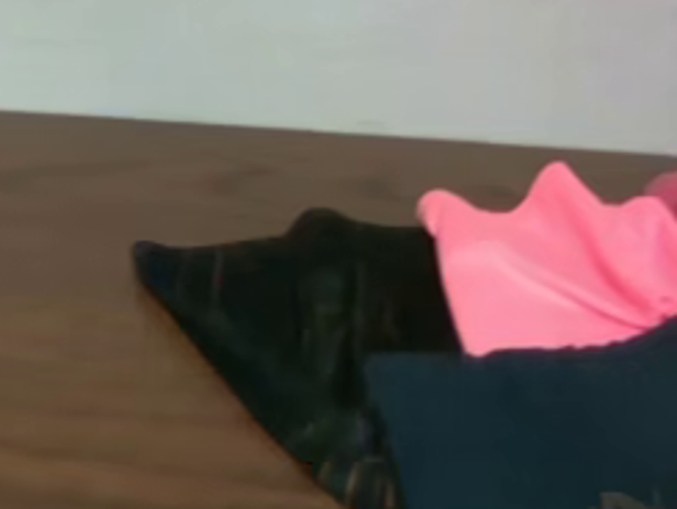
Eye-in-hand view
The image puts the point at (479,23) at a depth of 59.5 centimeters.
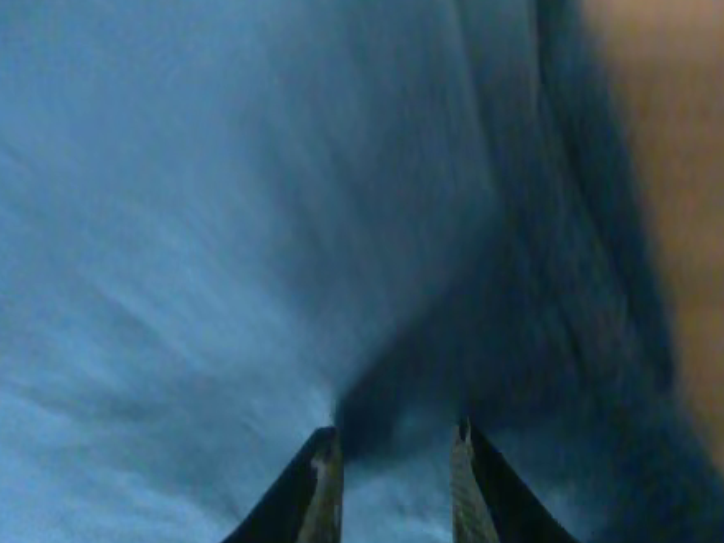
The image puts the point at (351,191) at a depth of 10.7 centimeters.
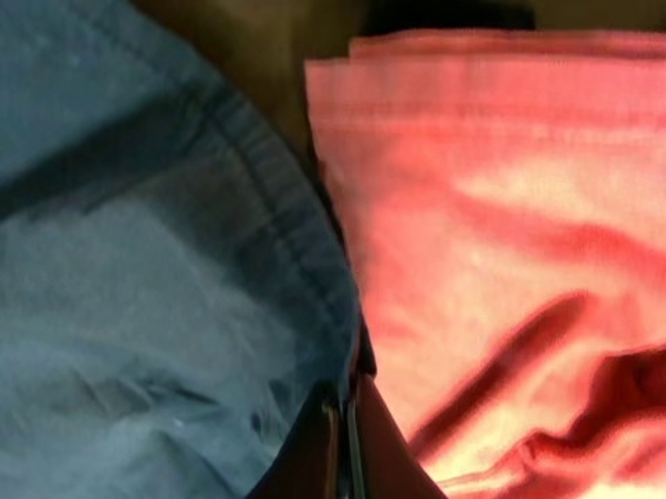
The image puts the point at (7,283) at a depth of 18.3 centimeters.
